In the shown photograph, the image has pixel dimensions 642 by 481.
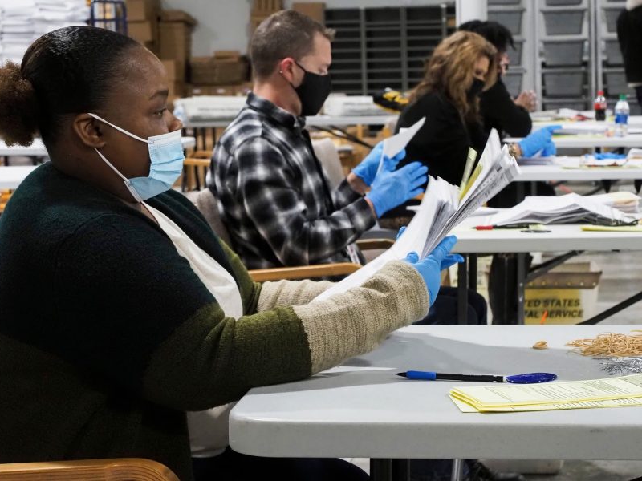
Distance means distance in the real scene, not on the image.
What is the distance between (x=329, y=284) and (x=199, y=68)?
1035cm

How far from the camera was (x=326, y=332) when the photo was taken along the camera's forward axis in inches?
47.9

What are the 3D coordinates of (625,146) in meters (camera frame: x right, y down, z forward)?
(1.43, -0.44, 4.54)

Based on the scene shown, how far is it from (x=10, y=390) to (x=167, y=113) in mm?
429

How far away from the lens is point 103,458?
116cm

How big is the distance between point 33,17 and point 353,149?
2690mm

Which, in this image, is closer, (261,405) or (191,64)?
(261,405)

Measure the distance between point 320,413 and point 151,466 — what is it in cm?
20

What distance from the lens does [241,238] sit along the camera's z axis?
2.44 metres

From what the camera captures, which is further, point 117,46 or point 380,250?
point 380,250

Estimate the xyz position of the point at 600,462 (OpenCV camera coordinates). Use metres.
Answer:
(0.79, 0.62, 2.71)

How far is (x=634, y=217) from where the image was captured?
2.40 m

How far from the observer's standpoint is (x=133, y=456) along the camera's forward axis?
121 cm

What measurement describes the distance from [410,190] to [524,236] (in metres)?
0.47

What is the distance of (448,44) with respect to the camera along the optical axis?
12.4 feet

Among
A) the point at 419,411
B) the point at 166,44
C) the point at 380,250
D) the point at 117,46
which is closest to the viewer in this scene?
the point at 419,411

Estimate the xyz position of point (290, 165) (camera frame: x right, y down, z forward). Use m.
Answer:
(-0.08, -0.19, 2.42)

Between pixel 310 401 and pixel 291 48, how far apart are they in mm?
1713

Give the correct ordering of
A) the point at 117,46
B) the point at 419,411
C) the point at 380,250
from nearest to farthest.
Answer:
the point at 419,411 < the point at 117,46 < the point at 380,250

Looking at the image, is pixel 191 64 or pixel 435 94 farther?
pixel 191 64

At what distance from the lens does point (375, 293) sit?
127cm

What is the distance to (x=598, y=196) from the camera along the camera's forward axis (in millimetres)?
2703

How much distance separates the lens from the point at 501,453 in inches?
40.1
